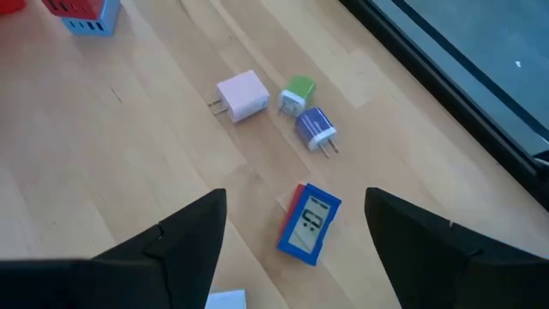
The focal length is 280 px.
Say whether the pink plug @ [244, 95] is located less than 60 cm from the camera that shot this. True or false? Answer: True
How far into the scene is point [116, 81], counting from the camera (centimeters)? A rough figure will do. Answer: Roughly 30 cm
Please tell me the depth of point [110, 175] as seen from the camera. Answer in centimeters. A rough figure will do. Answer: Roughly 27 cm
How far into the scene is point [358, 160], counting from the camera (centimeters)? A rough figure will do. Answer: Roughly 30 cm
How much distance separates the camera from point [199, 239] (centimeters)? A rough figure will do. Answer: Roughly 8 cm
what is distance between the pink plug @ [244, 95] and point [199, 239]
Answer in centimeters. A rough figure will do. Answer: Roughly 22 cm
